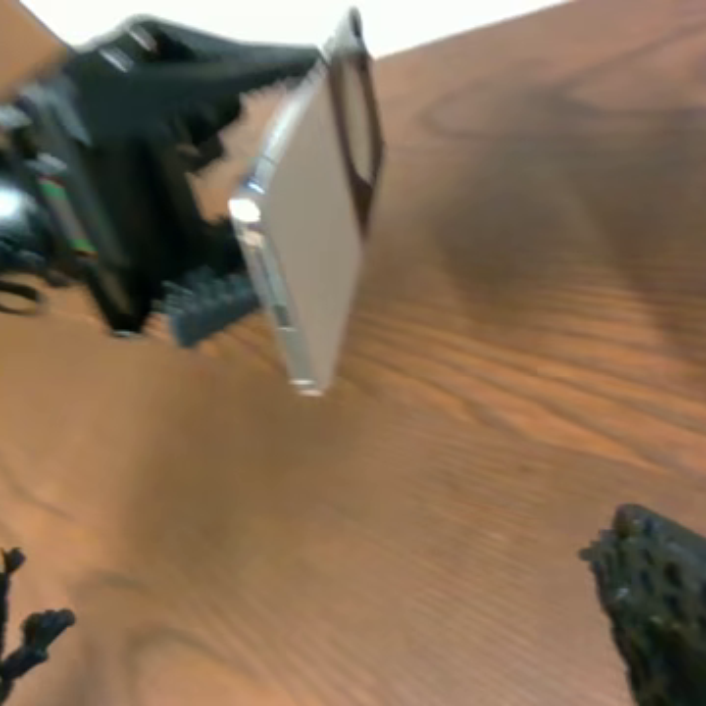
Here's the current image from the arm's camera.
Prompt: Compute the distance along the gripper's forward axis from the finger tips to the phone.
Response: 10.7cm

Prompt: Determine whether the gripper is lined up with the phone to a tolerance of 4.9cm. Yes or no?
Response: yes

